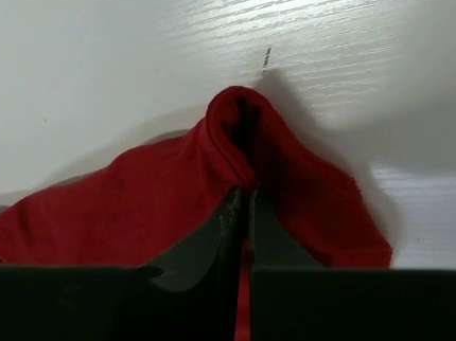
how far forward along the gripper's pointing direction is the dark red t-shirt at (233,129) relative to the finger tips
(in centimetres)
Moving straight along its axis, the tool tip reaches the level of the dark red t-shirt at (233,129) after 2.2 cm.
